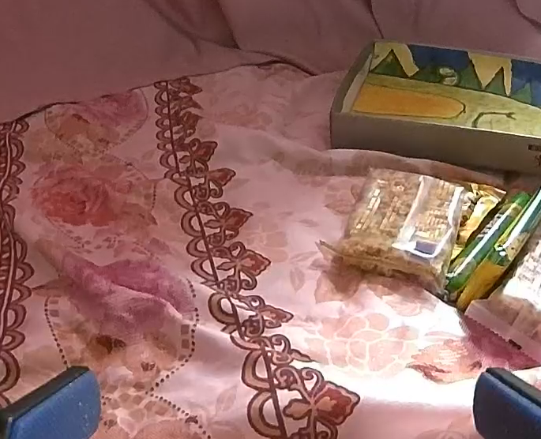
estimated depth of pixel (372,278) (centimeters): 38.6
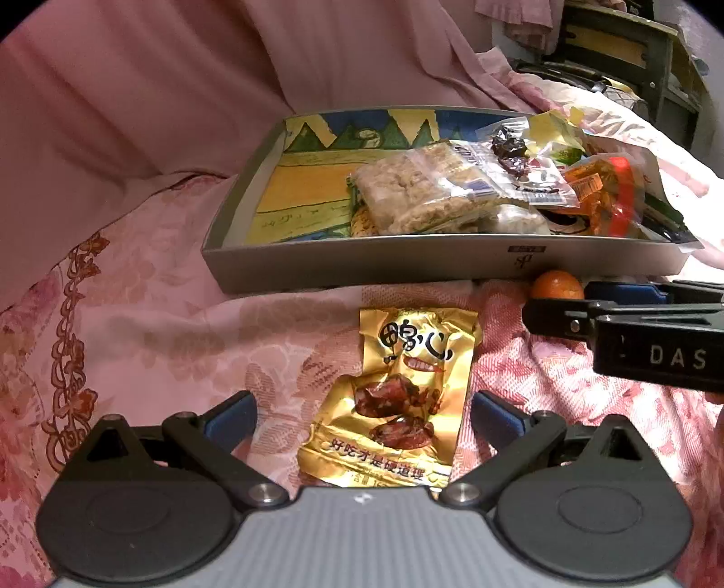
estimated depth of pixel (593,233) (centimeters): 20.3
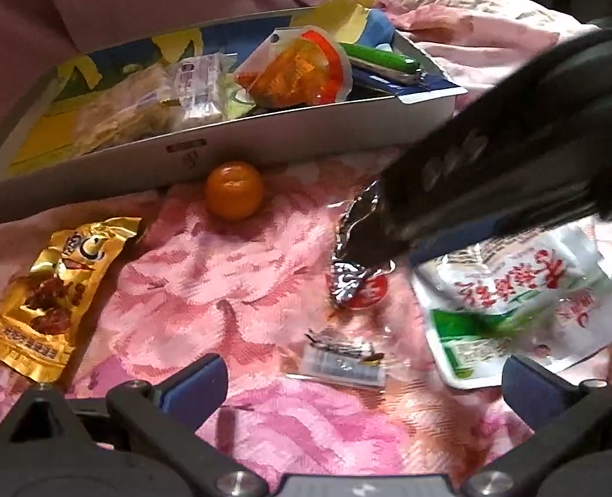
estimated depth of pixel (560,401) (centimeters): 9.1
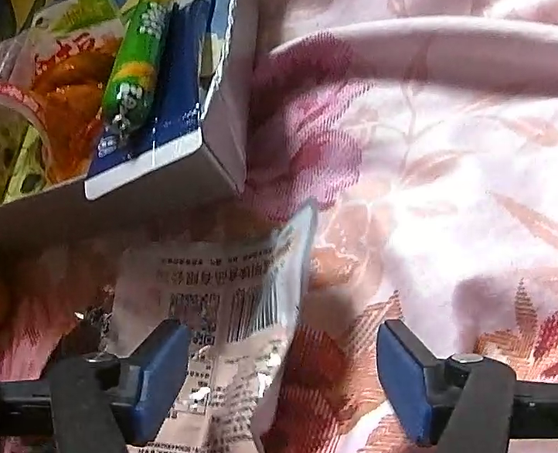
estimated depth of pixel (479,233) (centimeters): 17.2
